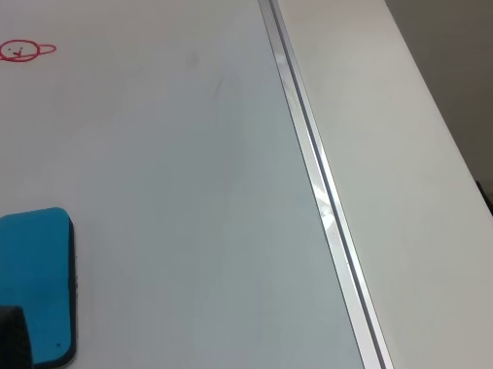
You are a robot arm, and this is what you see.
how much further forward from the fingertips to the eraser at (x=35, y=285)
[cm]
25.1
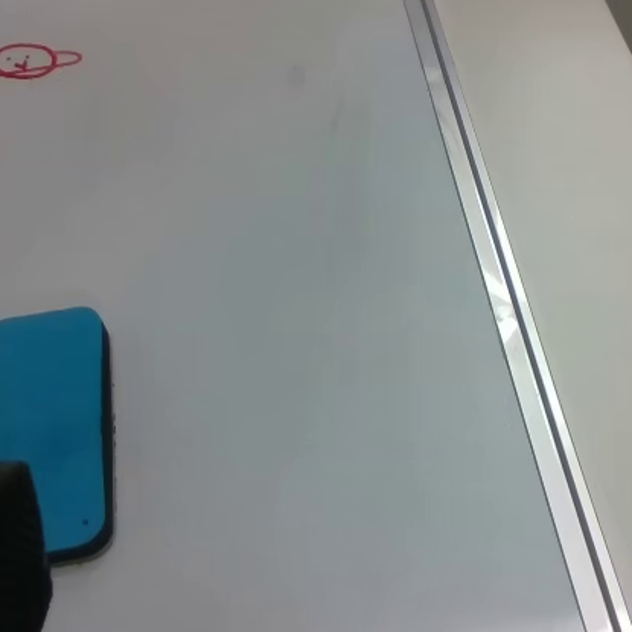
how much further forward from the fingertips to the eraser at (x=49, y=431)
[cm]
25.1
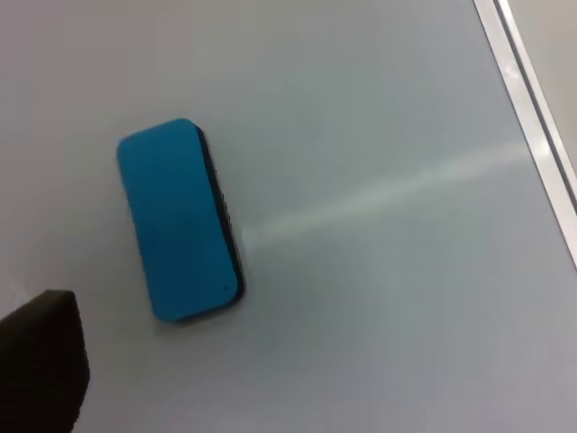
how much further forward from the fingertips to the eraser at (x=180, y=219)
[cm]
23.6
